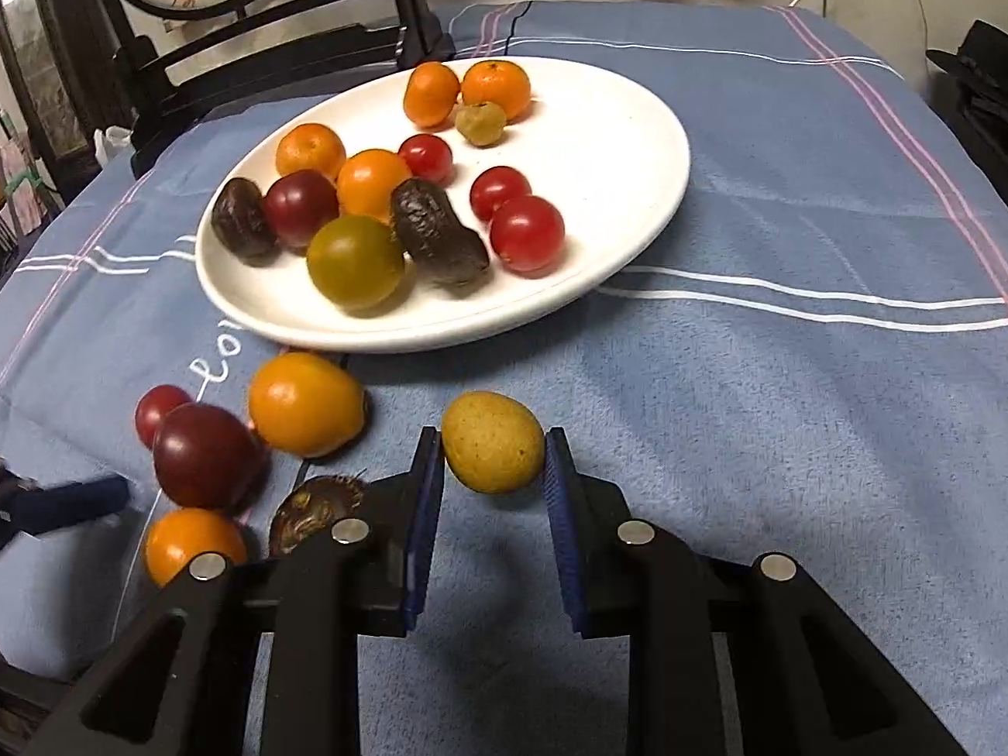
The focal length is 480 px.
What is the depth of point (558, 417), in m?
0.157
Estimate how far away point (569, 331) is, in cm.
18.0
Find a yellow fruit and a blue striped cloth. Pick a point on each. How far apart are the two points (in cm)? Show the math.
Yellow fruit: at (491, 440), depth ~ 11.1 cm
Blue striped cloth: at (839, 383), depth ~ 14.2 cm
Gap across the image ~ 12.9 cm
Depth gap = 14.2 - 11.1 = 3.1 cm
Total distance = sqrt(gap across the image**2 + depth gap**2) = sqrt(12.9**2 + 3.1**2) = 13.3 cm
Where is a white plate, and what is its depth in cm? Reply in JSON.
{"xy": [631, 196], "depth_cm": 21.3}
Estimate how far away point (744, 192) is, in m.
0.220
